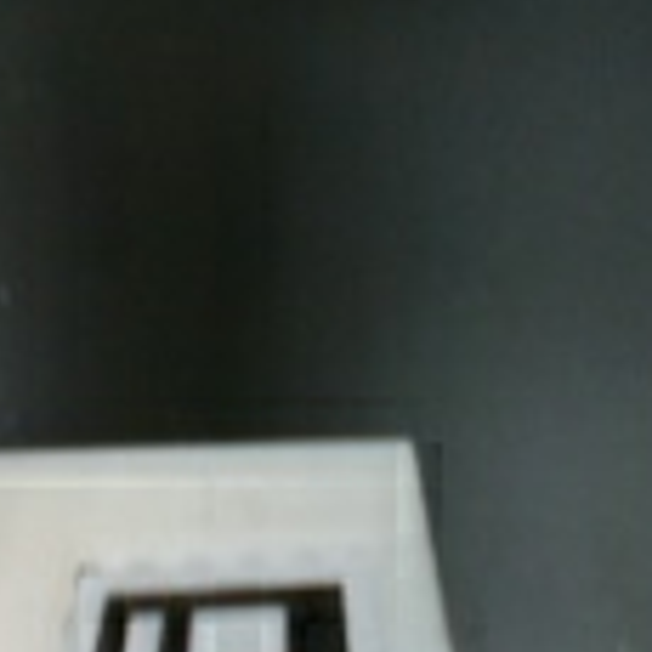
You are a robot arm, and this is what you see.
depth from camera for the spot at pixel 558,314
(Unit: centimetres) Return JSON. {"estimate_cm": 13.7}
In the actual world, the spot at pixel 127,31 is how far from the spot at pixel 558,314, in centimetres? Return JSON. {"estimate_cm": 6.9}
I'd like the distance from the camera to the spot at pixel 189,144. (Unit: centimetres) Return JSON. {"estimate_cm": 13.5}
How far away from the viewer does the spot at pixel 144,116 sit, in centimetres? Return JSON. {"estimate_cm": 13.4}
